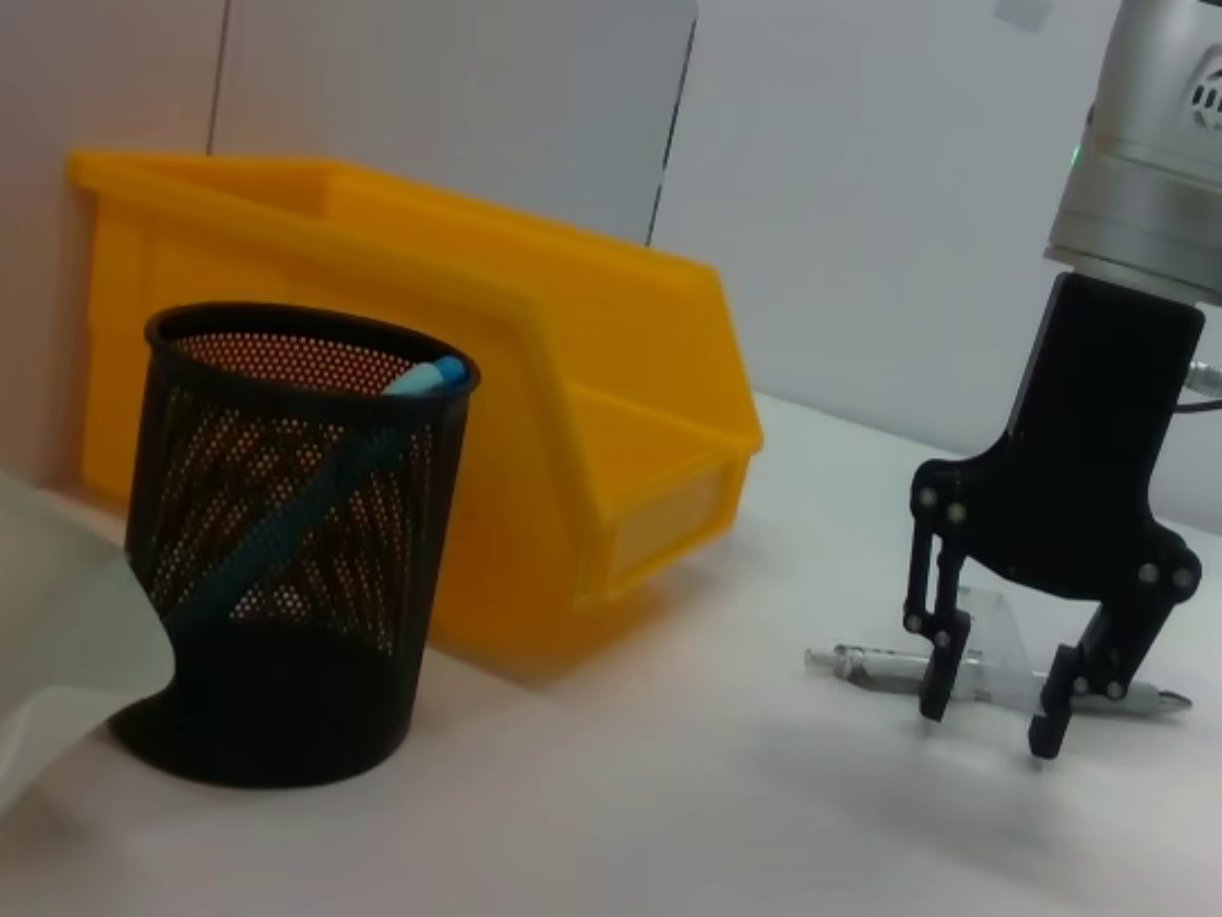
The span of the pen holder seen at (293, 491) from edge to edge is 7.6cm.
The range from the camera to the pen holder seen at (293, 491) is 32.2cm.
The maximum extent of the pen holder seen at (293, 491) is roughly 12.9cm.
